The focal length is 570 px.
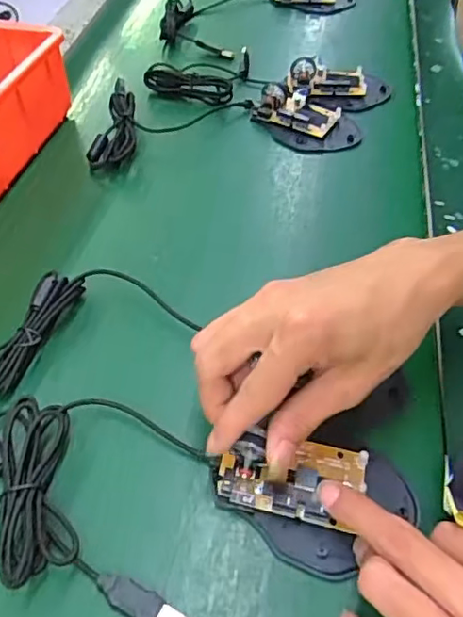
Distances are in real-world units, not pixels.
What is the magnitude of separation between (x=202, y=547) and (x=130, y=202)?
299mm

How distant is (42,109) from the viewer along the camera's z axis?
0.497 metres

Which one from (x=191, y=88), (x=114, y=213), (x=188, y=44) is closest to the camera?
(x=114, y=213)

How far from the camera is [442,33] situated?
65.9 centimetres

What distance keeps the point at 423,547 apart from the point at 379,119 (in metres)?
0.417

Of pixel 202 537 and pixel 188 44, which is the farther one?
pixel 188 44

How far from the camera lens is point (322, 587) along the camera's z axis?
0.303m

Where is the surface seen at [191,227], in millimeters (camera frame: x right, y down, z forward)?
(-36, -74, 514)

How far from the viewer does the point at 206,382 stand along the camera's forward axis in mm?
310

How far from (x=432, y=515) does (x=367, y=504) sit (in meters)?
0.067

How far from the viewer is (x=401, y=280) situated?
305mm

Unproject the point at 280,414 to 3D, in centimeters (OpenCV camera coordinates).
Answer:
(2.5, 5.4, 30.0)

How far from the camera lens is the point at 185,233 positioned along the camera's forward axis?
1.688 ft

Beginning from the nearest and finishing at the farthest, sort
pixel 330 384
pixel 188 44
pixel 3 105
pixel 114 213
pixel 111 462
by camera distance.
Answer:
1. pixel 330 384
2. pixel 111 462
3. pixel 3 105
4. pixel 114 213
5. pixel 188 44

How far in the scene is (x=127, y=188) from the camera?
0.497m

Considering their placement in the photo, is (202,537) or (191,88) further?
(191,88)

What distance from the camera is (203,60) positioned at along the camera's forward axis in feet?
2.027

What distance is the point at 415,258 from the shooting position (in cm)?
31.5

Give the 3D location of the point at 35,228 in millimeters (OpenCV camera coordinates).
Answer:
(-170, -70, 482)

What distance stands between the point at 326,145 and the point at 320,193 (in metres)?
0.049

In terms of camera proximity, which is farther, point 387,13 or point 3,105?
point 387,13

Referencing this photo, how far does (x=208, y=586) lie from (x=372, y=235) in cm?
33.8

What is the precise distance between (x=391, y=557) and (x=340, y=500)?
3.9cm
